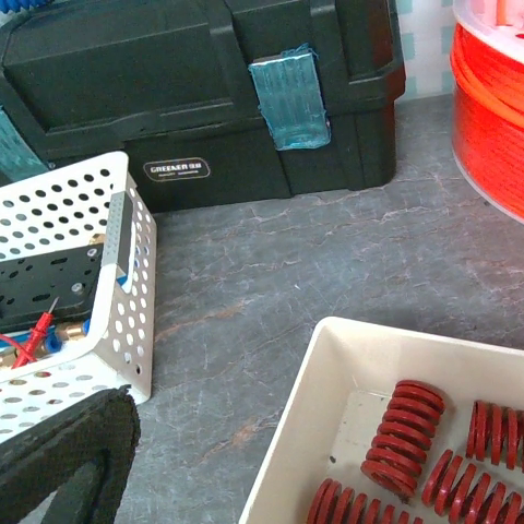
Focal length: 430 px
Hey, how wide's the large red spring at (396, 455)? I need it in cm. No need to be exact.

3 cm

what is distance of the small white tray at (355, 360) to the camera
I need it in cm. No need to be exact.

24 cm

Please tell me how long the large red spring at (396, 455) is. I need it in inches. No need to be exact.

2 in

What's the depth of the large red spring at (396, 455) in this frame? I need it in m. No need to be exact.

0.21 m

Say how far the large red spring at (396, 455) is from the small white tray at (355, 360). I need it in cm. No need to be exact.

5 cm

